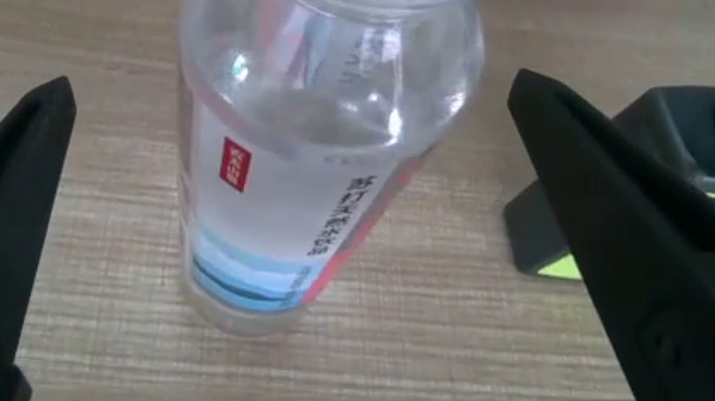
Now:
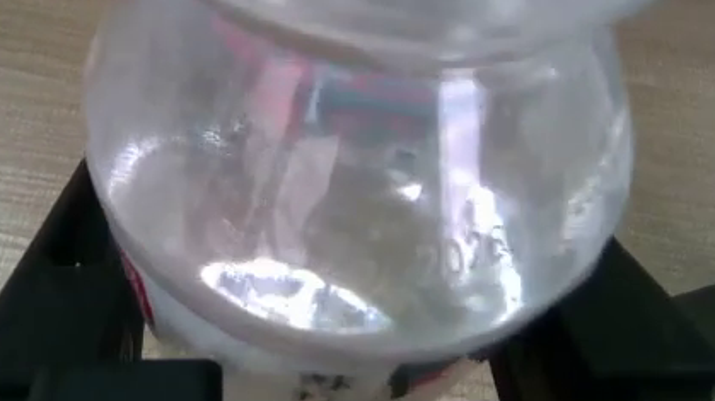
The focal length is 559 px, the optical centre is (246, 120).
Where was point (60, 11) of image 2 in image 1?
out of view
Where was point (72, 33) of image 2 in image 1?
[27, 16]
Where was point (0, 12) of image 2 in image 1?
out of view
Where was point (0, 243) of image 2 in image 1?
out of view
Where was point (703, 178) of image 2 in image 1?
hidden
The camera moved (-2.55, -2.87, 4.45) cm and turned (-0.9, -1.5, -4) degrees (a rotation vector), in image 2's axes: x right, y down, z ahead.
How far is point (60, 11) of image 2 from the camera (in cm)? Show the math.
Match in image 1: out of view, so can't triangulate
Estimated depth: about 26.6 cm
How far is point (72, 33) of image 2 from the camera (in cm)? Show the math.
Match in image 1: (27, 16)
Lens distortion: small
With the camera's turn undone = (27, 16) rotated by (0.9, 1.5, 4) degrees = (51, -6)
Parallax in y = -6 - 33 = -39 px
Pixels from centre = -6 - 120 = -126 px
Depth = (focal length * move down - pixels from centre * move ahead) / parallax = (559 * (-2.87) - (-126) * 4.45) / (-39) = (-1604.33 - (-560.7)) / (-39) = -1043.63 / (-39) = 26.8 cm
